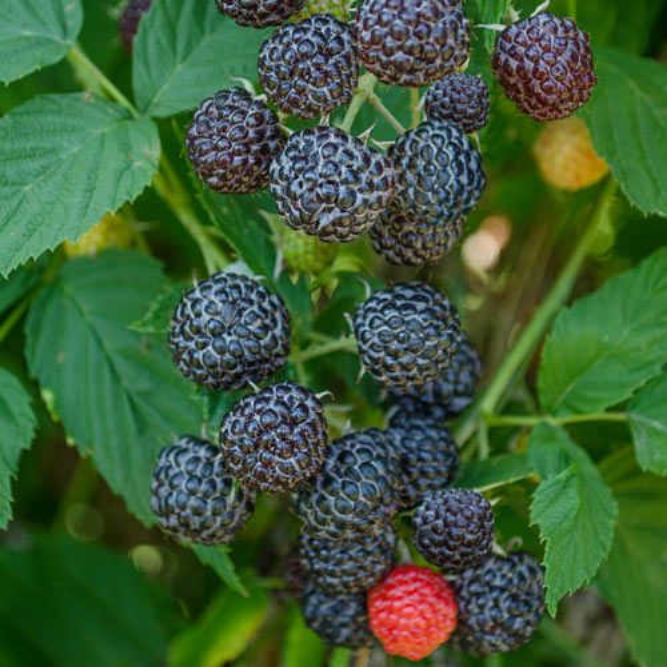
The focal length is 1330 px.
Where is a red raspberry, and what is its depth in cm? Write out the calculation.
Location: (412, 611)
Edges: (404, 656), (419, 567)
Size in the image = √((419 - 404)² + (656 - 567)²) = 90 px
Real size ≈ 1.0 cm
Distance = focal length × real size / size in the image = 1330 × 1.0 / 90 = 14.8 cm
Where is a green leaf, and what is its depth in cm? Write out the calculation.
Location: (111, 368)
Edges: (79, 259), (151, 520)
Size in the image = √((151 - 79)² + (520 - 259)²) = 271 px
Real size ≈ 3.6 cm
Distance = focal length × real size / size in the image = 1330 × 3.6 / 271 = 17.7 cm
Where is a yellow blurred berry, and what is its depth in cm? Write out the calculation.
Location: (568, 155)
Edges: (547, 123), (590, 186)
Size in the image = √((590 - 547)² + (186 - 123)²) = 76 px
Real size ≈ 1.1 cm
Distance = focal length × real size / size in the image = 1330 × 1.1 / 76 = 19.3 cm
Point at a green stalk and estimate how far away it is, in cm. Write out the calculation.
Location: (540, 315)
Edges: (463, 440), (615, 182)
Size in the image = √((615 - 463)² + (440 - 182)²) = 299 px
Real size ≈ 4.2 cm
Distance = focal length × real size / size in the image = 1330 × 4.2 / 299 = 18.7 cm
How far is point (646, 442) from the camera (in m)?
0.158
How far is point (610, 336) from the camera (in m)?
0.163
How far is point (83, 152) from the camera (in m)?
0.157
